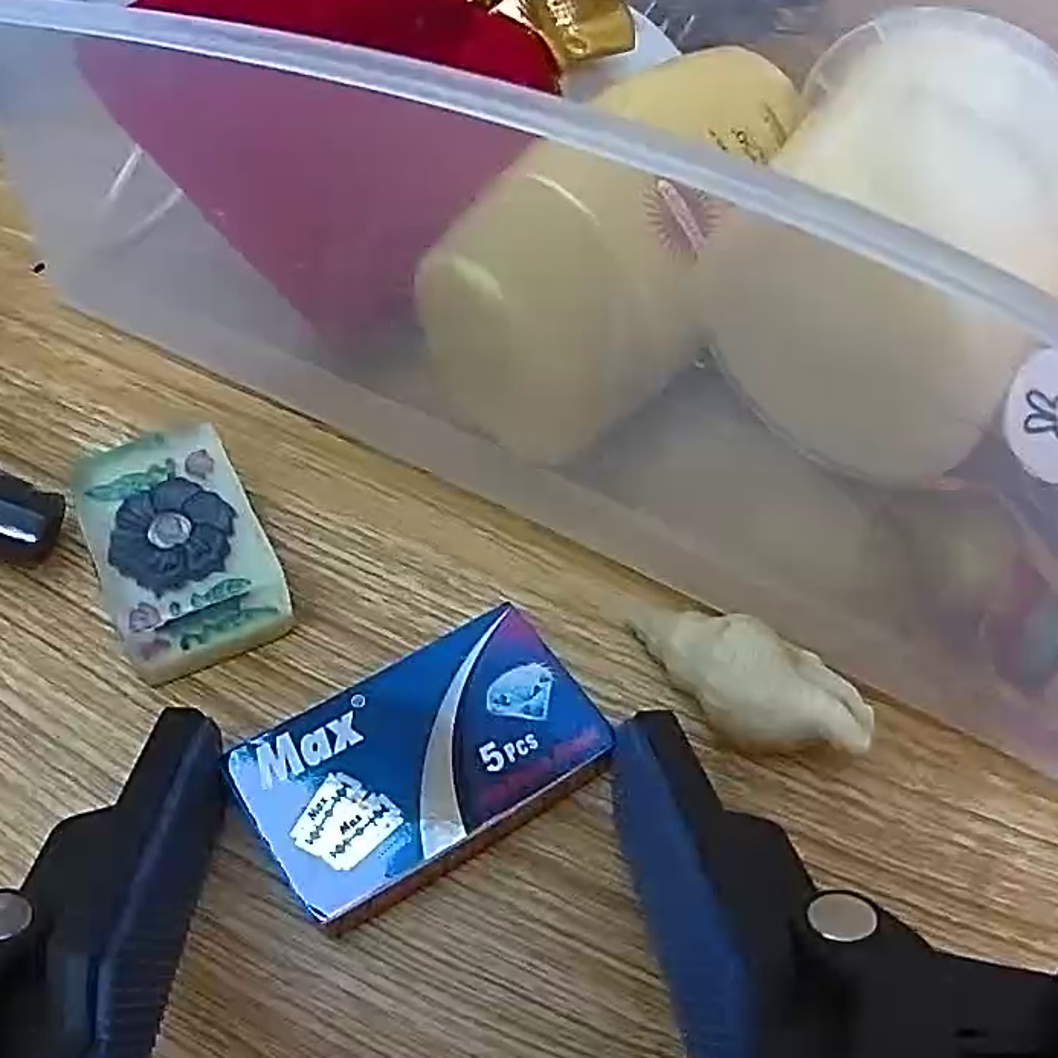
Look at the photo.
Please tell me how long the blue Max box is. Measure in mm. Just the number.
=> 45
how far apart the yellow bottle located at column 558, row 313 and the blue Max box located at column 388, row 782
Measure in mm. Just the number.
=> 61
